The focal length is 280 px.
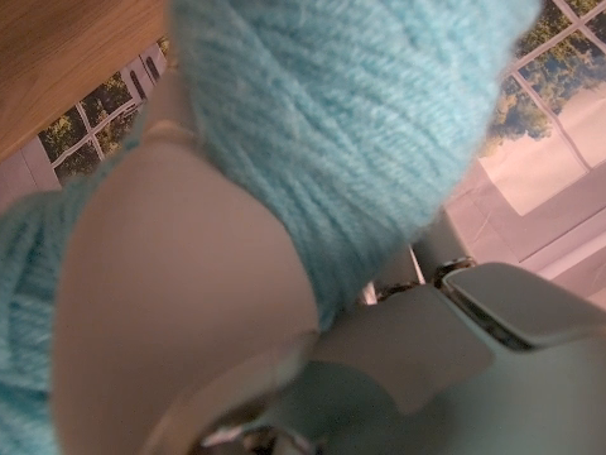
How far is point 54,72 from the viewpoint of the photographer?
21.55 inches

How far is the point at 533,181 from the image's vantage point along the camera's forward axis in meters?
0.461

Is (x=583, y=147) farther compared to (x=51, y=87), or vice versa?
(x=51, y=87)

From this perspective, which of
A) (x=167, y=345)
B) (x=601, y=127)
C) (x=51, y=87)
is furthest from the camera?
(x=51, y=87)

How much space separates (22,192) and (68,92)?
229 mm

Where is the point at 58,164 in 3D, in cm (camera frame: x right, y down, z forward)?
(-53.4, -12.5, 60.8)

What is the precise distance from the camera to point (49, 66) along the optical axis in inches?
21.02

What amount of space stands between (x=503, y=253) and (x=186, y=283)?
20.49 inches

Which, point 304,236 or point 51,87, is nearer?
point 304,236

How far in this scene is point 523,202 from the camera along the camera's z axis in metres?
0.458

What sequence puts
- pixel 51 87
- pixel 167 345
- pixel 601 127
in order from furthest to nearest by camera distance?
pixel 51 87, pixel 601 127, pixel 167 345

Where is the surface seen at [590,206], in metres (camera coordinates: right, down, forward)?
(0.443, -0.029, 0.443)

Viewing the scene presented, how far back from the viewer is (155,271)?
0.197 feet

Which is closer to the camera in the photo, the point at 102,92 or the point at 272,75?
the point at 272,75

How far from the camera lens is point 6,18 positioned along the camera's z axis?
1.473 feet

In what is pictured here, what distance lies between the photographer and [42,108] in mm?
585

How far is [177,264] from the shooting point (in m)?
0.061

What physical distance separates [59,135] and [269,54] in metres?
0.777

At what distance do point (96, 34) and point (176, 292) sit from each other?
27.48 inches

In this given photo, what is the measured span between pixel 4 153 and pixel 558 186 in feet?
3.556

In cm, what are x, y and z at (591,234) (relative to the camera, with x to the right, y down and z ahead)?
(44.1, 1.0, 43.8)

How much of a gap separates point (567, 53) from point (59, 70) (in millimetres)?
916

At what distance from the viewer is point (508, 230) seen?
45.6 centimetres
